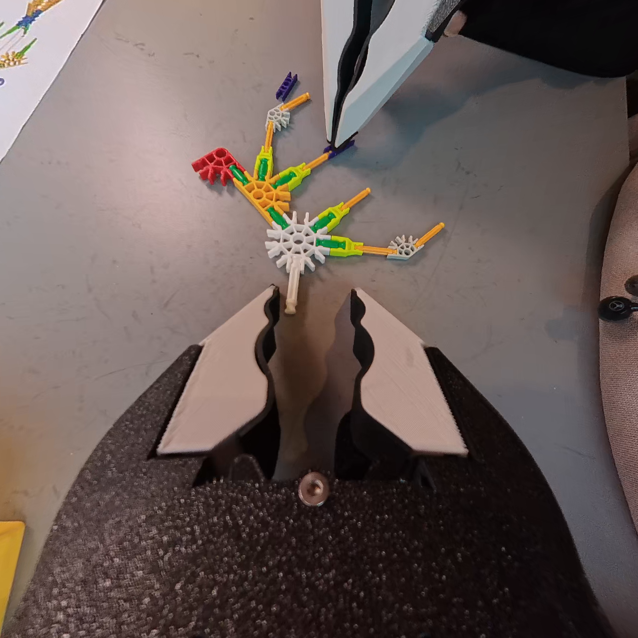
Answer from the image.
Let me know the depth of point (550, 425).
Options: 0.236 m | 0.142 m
0.142 m
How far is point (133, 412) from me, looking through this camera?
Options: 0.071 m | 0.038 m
0.071 m
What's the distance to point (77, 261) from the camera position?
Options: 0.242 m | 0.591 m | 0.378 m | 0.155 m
0.155 m
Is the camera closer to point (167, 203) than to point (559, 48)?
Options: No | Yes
Yes
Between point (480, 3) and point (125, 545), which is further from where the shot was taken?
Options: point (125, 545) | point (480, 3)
point (480, 3)
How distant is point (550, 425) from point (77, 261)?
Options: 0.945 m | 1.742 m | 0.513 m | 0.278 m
0.278 m
